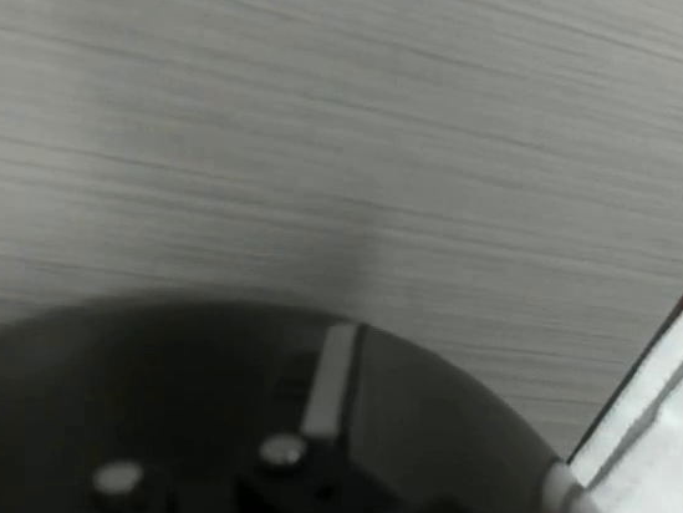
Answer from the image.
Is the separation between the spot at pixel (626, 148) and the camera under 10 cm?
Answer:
no
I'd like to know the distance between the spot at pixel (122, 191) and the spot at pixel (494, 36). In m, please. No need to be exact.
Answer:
My estimate is 0.10 m.
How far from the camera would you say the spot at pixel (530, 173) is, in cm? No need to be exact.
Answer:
Estimated at 24 cm.
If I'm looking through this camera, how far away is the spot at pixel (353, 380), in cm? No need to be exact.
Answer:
Around 14 cm.
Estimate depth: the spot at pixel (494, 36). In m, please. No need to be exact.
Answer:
About 0.23 m from the camera.
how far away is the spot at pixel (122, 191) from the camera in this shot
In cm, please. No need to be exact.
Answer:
I'd estimate 22 cm.
